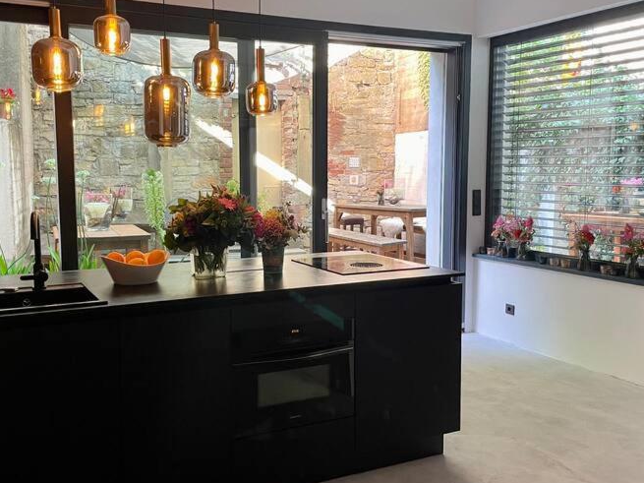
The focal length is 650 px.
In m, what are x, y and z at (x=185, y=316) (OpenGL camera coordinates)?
(-0.54, -0.29, -2.55)

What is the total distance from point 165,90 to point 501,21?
11.7ft

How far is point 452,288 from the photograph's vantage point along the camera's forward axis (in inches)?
127

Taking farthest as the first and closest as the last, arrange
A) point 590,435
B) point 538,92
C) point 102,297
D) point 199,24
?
point 538,92
point 199,24
point 590,435
point 102,297

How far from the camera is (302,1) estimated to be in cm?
459

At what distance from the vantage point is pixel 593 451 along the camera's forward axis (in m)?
3.35

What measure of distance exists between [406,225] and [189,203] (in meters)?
5.20

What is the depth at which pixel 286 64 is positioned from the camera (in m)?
4.70

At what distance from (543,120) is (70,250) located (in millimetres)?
3575

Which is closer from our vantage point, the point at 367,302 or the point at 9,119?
the point at 367,302

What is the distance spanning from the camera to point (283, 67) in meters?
4.71

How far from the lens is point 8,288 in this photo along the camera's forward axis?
8.72 feet

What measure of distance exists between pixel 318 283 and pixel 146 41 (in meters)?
2.20

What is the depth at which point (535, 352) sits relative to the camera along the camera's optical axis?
5.12 m

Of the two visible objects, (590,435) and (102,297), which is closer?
(102,297)

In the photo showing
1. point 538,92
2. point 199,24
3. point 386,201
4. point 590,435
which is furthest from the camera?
point 386,201

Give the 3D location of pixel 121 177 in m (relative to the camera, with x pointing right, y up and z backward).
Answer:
(-1.29, 0.41, -4.15)

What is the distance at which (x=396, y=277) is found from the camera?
10.1 feet

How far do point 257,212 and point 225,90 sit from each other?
1.93 ft

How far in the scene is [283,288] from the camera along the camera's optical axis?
2785mm

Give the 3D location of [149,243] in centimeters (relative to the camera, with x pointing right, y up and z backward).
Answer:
(-116, -1, -433)

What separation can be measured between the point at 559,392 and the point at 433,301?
61.6 inches

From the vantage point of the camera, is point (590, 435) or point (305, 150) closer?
point (590, 435)
